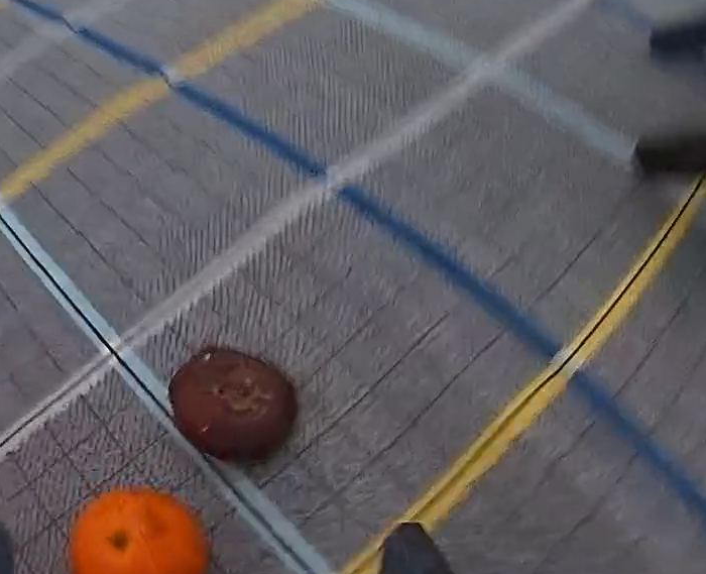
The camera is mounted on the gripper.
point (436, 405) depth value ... 19 centimeters.
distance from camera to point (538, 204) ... 23 centimeters.
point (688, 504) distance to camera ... 17 centimeters.
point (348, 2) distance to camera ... 32 centimeters.
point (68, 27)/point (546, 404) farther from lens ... Point (68, 27).
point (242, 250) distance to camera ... 22 centimeters.
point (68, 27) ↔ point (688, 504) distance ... 39 centimeters.
